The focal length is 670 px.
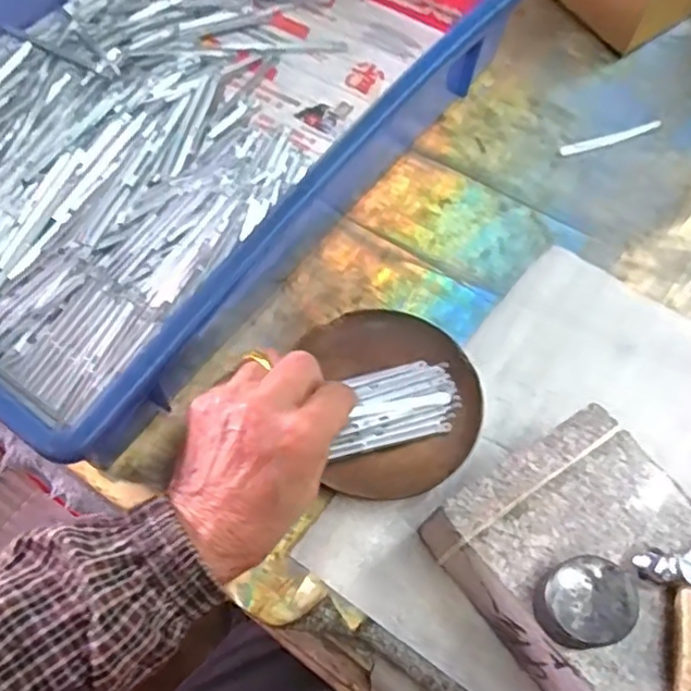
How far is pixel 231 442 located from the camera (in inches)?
11.96

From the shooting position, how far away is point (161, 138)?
1.516 ft

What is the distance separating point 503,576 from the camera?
0.301 metres

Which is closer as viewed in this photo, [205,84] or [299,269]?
[299,269]

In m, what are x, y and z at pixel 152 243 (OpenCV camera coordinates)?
(-0.120, -0.057, 0.425)

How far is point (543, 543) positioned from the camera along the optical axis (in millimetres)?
310

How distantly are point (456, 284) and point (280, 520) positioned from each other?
0.677 feet

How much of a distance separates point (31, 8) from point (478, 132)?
315 millimetres

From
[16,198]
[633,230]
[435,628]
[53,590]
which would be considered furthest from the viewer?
[633,230]

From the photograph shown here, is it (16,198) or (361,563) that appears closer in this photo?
(361,563)

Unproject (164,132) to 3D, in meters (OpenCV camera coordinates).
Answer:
(-0.120, -0.130, 0.466)

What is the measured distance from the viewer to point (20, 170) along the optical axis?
430 millimetres

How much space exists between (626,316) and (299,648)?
11.01 inches

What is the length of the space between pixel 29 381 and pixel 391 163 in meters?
0.275

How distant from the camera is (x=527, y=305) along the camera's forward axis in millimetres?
442

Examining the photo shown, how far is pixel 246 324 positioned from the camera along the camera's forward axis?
16.78 inches

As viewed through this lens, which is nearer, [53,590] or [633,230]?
[53,590]

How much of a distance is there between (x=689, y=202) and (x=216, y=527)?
38.0cm

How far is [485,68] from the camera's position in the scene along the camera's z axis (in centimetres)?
53.4

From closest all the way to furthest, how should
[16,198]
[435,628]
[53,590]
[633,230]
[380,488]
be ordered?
[53,590], [435,628], [380,488], [16,198], [633,230]

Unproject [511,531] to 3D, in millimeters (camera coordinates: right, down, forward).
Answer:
(77, 90, 311)

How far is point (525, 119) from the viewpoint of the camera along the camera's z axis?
1.700ft

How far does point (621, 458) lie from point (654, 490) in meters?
0.021
